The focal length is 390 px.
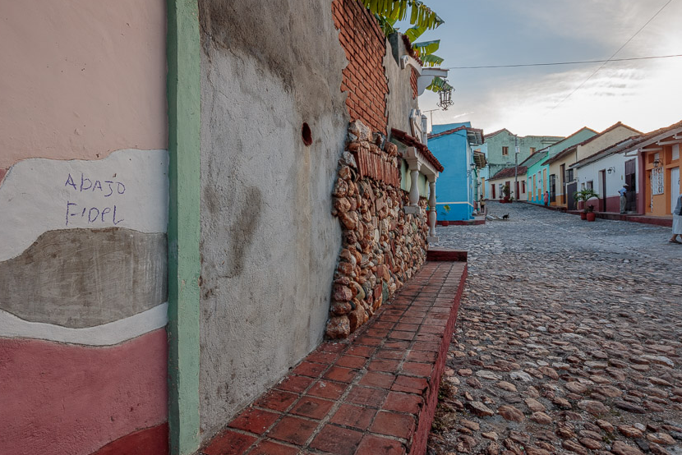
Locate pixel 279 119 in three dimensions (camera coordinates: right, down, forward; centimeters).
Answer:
(-38, -66, 234)

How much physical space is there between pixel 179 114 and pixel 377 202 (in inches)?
118

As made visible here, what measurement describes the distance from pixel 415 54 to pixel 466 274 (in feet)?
13.1

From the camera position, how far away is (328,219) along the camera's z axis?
10.5 feet

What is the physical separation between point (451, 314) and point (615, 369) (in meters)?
1.33

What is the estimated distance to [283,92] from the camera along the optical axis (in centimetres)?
239

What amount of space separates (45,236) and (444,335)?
2933 millimetres

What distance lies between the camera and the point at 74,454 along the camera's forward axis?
1.21 metres

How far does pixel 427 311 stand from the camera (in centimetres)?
397

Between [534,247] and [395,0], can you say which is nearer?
[395,0]

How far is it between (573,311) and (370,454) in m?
4.33

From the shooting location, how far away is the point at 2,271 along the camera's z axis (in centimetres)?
103

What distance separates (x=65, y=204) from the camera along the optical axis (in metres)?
1.18

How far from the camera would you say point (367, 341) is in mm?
3127

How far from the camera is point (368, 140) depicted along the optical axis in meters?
4.02

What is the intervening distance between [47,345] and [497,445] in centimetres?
235

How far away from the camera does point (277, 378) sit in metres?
2.34

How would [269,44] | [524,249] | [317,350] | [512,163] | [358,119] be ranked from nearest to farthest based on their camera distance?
1. [269,44]
2. [317,350]
3. [358,119]
4. [524,249]
5. [512,163]

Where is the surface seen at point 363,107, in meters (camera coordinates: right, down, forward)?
(0.23, -1.28, 4.17)

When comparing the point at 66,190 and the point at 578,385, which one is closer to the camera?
the point at 66,190

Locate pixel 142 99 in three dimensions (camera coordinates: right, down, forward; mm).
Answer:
(-758, -486, 1417)

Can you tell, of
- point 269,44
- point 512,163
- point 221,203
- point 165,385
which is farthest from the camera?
point 512,163

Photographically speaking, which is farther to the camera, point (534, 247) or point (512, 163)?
point (512, 163)
